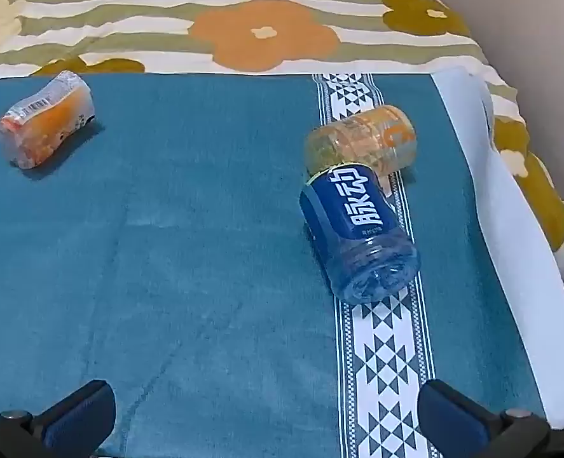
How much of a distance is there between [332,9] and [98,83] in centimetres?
66.3

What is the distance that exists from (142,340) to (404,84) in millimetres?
394

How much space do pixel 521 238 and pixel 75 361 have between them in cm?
32.7

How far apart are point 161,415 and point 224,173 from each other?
21.0cm

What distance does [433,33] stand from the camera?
917 millimetres

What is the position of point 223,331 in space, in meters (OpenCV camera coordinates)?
(-0.040, 0.069, 0.315)

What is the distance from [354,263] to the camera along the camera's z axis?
0.300m

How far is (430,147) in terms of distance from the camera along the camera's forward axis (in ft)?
1.471

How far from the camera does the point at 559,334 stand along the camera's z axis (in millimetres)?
267

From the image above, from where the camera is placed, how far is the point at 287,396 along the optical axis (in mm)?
291

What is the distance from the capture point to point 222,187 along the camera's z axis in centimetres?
39.3

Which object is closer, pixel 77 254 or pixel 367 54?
pixel 77 254

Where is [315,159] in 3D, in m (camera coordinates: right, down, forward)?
(0.028, -0.057, 0.388)

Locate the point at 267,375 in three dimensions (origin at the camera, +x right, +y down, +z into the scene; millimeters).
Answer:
(-9, 95, 299)

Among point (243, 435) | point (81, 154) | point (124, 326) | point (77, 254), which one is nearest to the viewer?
point (243, 435)

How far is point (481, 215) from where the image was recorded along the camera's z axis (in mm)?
363

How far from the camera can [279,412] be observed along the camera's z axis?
28.4 cm

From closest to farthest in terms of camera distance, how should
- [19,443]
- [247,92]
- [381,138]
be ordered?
1. [19,443]
2. [381,138]
3. [247,92]

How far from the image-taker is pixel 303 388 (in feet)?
0.970

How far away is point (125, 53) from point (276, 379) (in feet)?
2.427

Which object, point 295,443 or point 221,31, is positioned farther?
point 221,31

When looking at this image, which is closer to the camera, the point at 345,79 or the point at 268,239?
the point at 268,239

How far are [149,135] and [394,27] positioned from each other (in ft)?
2.343
